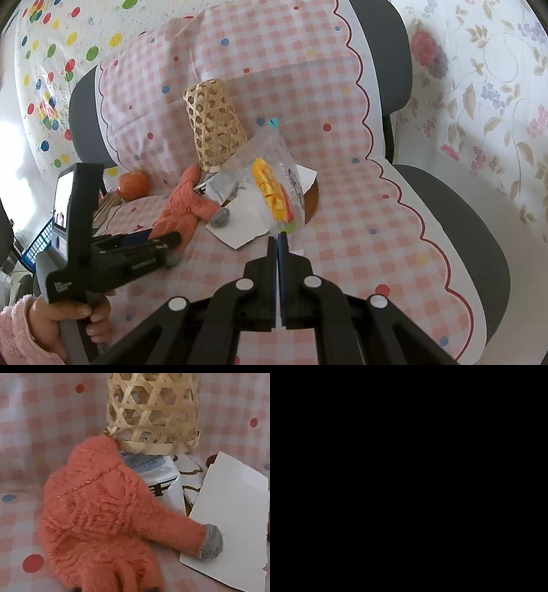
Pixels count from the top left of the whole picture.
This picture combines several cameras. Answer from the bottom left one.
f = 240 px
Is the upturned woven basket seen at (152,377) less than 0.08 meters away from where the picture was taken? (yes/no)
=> no
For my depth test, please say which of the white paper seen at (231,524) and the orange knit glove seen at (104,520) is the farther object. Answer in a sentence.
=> Of the white paper seen at (231,524) and the orange knit glove seen at (104,520), the camera is farther from the white paper.
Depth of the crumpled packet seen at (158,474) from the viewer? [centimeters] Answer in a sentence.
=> Looking through the camera, the crumpled packet seen at (158,474) is about 16.9 centimeters away.
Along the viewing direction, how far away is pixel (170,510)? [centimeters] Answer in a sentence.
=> The range from the camera to pixel (170,510) is 16.2 centimeters.
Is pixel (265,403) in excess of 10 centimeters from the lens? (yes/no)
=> yes
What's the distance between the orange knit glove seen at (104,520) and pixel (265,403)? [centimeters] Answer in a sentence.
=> The direct distance between the orange knit glove seen at (104,520) and pixel (265,403) works out to 28.9 centimeters.
